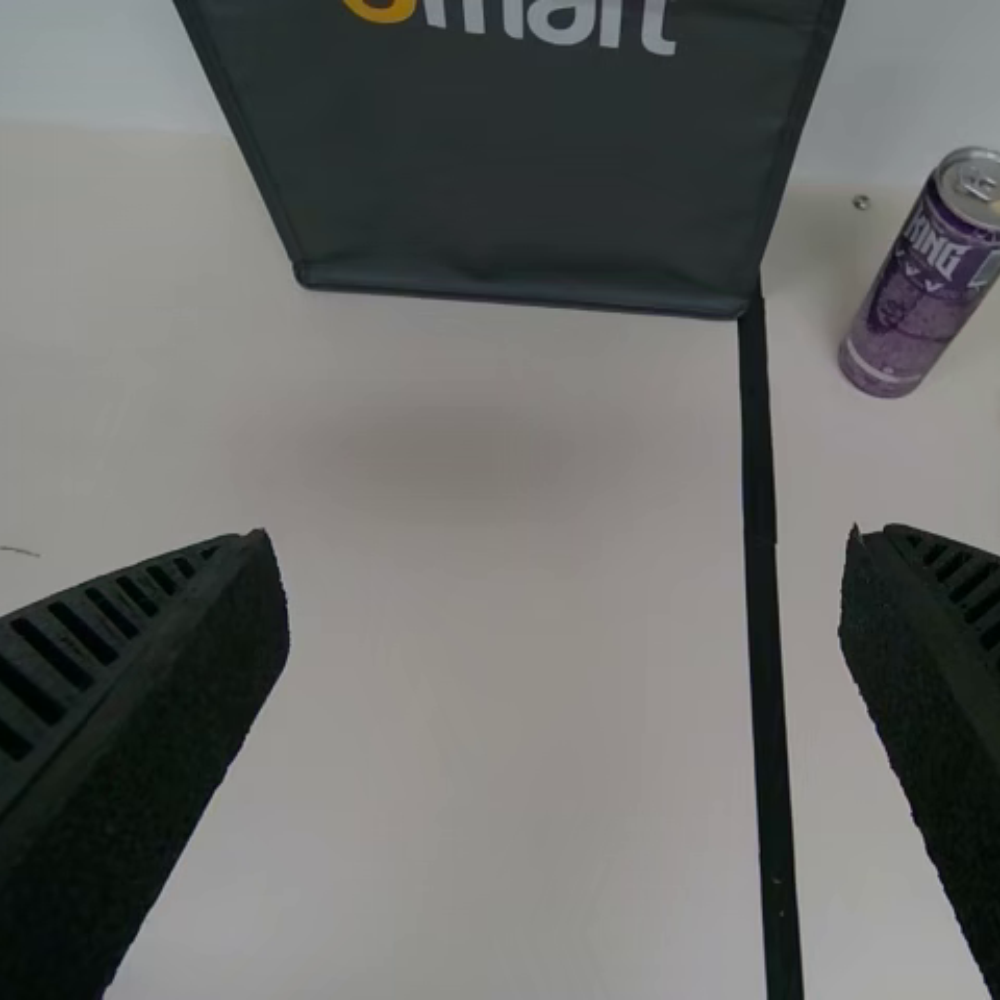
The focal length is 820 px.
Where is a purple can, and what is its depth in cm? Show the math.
Location: (980, 207)
Edge pixels: (897, 244), (980, 303)
Size in the image = sqrt((980 - 897)^2 + (303 - 244)^2) = 102 px
Real size: about 5.4 cm
Depth = focal length * real size / size in the image = 820 * 5.4 / 102 = 43.4 cm
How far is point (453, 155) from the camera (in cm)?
43.3
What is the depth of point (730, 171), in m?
0.44
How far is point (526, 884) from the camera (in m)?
0.39
